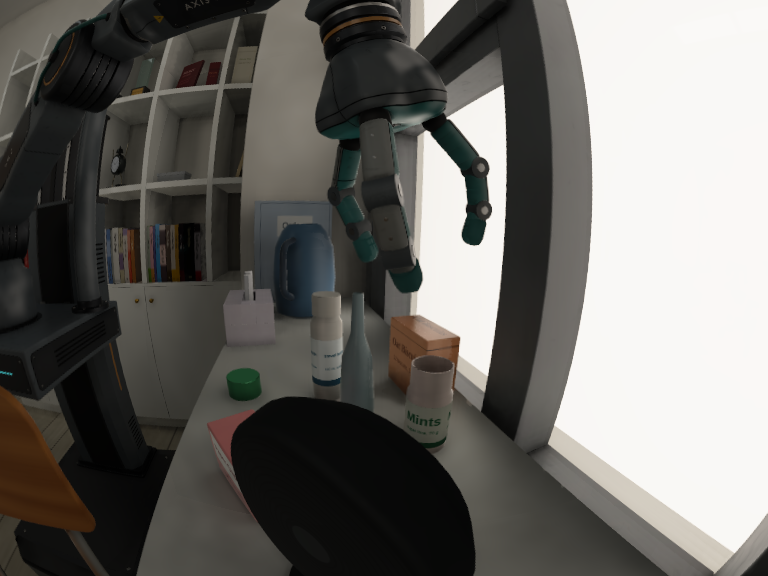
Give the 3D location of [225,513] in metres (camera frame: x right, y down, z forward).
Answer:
(-0.134, 0.190, 0.184)

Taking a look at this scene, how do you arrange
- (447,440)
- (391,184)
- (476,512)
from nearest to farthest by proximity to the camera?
(391,184)
(476,512)
(447,440)

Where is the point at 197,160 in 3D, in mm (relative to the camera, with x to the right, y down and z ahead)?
(-878, -600, 1167)

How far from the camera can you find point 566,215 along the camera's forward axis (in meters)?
0.29

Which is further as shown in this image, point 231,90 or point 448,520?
point 231,90

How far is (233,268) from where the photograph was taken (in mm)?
1322

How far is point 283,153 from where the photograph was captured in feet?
2.92

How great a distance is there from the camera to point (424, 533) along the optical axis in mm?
74

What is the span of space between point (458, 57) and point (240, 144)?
3.831 ft

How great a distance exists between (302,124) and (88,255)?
751mm

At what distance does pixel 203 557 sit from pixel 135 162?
163.9 centimetres

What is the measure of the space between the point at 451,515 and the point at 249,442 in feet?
0.28

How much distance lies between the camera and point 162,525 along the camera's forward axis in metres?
0.15

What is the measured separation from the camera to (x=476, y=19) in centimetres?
31.9

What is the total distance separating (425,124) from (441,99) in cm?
4.1

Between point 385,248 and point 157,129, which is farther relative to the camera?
point 157,129

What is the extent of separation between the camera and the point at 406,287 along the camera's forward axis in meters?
0.17

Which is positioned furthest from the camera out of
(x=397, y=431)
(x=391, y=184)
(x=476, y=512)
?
(x=476, y=512)

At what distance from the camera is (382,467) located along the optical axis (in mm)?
87

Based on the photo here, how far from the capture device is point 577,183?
0.29m

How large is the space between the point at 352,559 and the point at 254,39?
1.73 meters

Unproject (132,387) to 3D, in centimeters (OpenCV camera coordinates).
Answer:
(-111.4, 44.1, 98.1)

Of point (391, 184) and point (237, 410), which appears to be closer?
point (391, 184)
